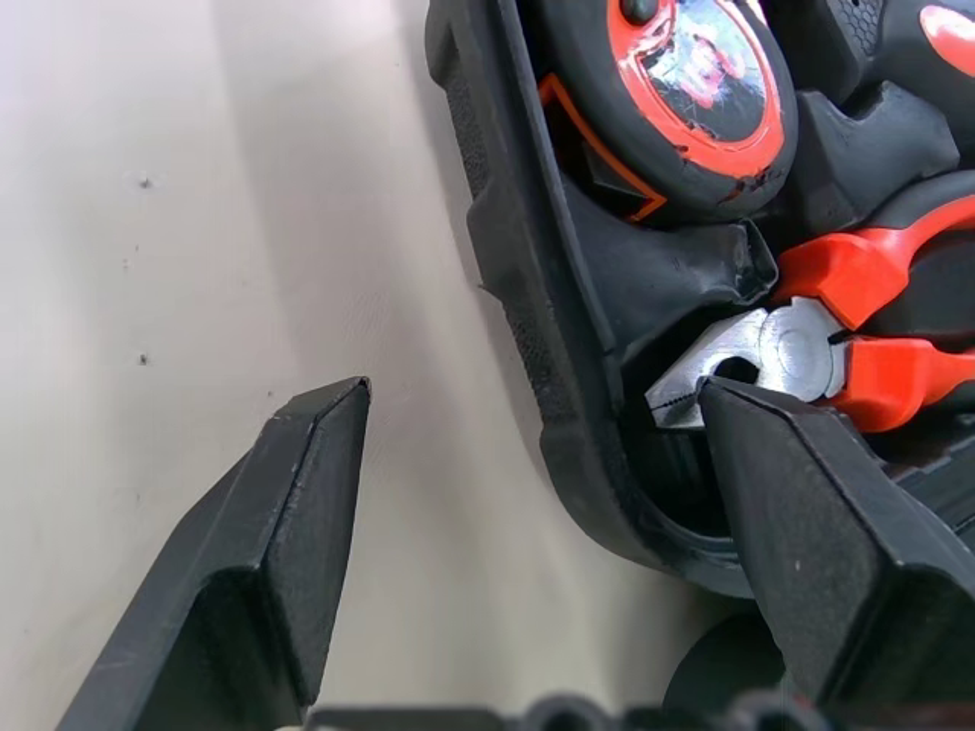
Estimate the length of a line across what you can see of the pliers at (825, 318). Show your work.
Real size ≈ 3.8 cm
Edge pixels: (790, 250), (883, 429)
Size in pixels = √((883 − 790)² + (429 − 250)²) = 202 px
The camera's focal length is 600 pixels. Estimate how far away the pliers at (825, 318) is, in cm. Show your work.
Distance from the camera = focal length × real size / size in pixels = 600 × 3.8 / 202 = 11.3 cm
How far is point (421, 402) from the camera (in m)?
0.11
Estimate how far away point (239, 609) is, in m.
0.06
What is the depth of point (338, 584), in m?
0.08
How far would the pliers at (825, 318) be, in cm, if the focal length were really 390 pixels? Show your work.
Distance from the camera = focal length × real size / size in pixels = 390 × 3.8 / 202 = 7.3 cm
